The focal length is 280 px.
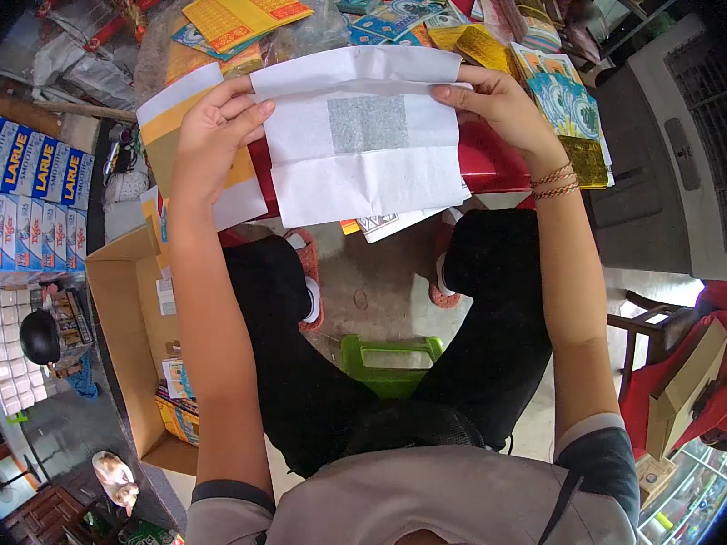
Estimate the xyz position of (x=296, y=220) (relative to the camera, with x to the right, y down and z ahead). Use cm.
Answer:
(-6.7, -5.3, 27.3)

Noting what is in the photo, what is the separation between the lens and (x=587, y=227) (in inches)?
8.44

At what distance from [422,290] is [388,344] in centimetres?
18.3

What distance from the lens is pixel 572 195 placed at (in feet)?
0.680

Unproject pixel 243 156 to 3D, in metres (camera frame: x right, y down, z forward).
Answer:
(-0.124, -0.122, 0.254)

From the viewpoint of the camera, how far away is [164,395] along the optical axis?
0.704 metres

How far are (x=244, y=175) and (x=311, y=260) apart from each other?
18.86 inches

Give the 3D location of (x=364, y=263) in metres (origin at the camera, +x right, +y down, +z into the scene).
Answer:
(0.004, -0.024, 0.775)

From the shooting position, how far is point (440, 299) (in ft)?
2.472

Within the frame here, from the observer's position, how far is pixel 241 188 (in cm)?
26.9

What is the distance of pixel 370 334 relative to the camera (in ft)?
2.547

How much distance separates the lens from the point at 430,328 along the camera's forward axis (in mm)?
780

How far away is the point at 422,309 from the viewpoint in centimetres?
77.2

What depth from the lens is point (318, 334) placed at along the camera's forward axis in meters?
0.766
